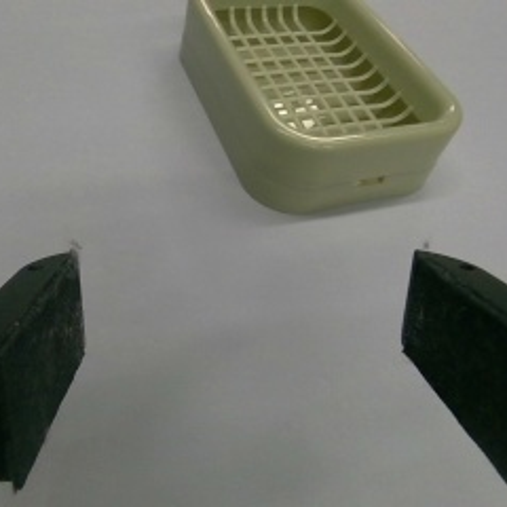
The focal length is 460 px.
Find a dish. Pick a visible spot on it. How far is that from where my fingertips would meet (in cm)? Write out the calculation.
Where the fingertips would meet: at (235, 284), depth ≈ 11.4 cm
Dish: at (320, 96), depth ≈ 19.6 cm
Ahead = object depth - fingertip depth = 19.6 - 11.4 = 8.2 cm
Right of the fingertips ≈ 4.3 cm
Down from the fingertips ≈ -7.5 cm
Total distance = √(ahead² + right² + down²) = √(8.2² + 4.3² + (-7.5)²) = 11.9 cm
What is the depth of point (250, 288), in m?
0.156
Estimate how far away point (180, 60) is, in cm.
22.8
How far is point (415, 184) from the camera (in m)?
0.187
